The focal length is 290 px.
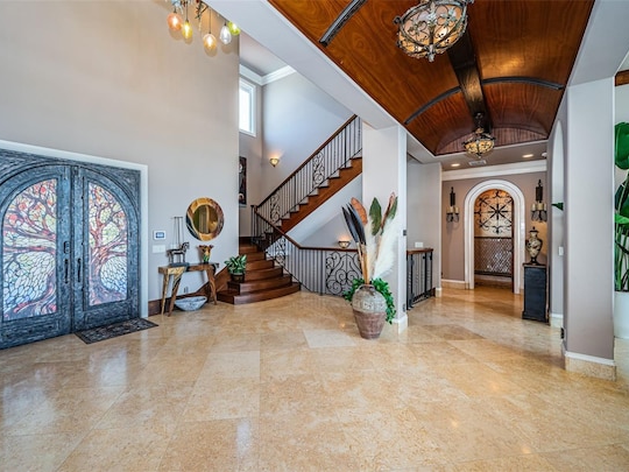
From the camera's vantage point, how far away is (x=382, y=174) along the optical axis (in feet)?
14.3

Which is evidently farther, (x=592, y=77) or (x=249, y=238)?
(x=249, y=238)

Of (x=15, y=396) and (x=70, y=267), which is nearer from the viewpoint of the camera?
(x=15, y=396)

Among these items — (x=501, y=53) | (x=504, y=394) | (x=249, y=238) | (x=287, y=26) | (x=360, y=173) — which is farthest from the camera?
(x=249, y=238)

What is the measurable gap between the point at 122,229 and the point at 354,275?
4929 millimetres

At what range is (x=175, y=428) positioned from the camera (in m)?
1.95

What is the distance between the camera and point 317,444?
1.86m

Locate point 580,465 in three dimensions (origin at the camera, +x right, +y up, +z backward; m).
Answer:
(1.57, -1.36, -1.80)

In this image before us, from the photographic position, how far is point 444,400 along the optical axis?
2.42 m

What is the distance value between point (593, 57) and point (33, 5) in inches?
237

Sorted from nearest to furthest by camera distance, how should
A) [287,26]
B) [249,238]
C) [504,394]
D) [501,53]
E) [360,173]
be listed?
[287,26]
[504,394]
[501,53]
[360,173]
[249,238]

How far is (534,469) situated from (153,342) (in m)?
3.74

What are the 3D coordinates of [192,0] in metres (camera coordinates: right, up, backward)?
(-2.02, 3.88, -4.60)

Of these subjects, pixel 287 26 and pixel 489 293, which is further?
pixel 489 293

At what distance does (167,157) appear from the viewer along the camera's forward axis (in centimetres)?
481

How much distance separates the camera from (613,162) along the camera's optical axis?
2.89 m

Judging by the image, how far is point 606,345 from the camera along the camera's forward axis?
2903mm

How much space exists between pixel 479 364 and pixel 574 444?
114cm

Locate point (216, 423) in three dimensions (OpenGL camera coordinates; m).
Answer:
(-0.71, -1.35, -2.01)

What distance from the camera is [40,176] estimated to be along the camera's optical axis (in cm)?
338

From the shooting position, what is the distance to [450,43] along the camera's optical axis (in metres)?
2.18

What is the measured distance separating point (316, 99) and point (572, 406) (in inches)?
330

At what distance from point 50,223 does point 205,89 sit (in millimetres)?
3552
